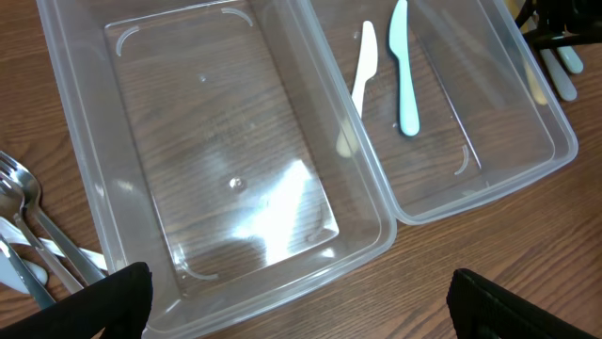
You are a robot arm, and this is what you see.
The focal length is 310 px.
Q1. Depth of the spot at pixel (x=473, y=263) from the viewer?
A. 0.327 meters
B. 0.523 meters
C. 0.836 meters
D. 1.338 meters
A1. A.

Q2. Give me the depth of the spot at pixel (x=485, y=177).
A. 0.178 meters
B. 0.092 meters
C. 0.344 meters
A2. C.

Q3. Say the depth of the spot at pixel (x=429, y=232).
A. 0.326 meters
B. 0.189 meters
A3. A.

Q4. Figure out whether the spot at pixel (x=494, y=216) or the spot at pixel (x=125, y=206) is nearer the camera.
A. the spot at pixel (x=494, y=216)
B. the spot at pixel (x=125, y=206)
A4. B.

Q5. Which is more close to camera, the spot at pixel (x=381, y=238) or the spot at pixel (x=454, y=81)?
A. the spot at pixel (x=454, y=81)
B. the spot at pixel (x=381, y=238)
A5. B.

